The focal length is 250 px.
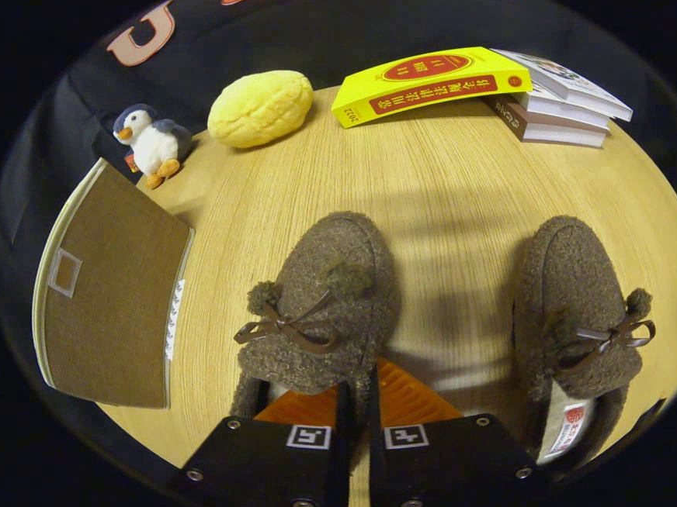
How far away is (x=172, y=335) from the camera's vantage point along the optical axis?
235mm

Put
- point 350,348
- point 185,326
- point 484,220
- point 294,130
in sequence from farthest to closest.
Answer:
1. point 294,130
2. point 185,326
3. point 484,220
4. point 350,348

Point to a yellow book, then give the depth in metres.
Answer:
(430,83), 0.222 metres

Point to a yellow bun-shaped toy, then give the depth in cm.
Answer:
[261,108], 27.8 cm

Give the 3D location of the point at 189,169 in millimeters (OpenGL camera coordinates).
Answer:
(-299, 190, -417)

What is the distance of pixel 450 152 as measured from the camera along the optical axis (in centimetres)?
23.9

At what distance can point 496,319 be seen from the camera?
0.155 meters

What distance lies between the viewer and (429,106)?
0.965 feet

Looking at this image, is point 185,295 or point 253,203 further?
point 253,203

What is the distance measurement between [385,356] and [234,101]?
0.385m

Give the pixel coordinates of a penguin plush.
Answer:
(152, 145)

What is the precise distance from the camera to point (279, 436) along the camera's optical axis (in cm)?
6.2

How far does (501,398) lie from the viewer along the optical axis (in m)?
0.125

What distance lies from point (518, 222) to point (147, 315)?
14.99 inches

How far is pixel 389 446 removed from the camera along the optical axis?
56 millimetres

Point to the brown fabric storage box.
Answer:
[112,309]

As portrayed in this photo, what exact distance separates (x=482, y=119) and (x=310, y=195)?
25.6 centimetres

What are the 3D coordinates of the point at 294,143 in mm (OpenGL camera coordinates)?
(-66, 180, -331)

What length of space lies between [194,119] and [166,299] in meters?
0.674

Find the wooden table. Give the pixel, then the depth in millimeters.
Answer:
(446, 170), 229 millimeters

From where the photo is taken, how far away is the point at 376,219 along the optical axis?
228mm

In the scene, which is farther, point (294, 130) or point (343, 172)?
point (294, 130)
